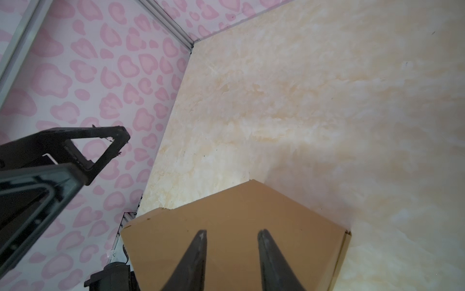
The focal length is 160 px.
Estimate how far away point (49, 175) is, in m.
0.092
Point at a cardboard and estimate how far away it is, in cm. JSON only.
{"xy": [247, 208], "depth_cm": 21.9}
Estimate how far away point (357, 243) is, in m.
0.223
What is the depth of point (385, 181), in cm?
22.3
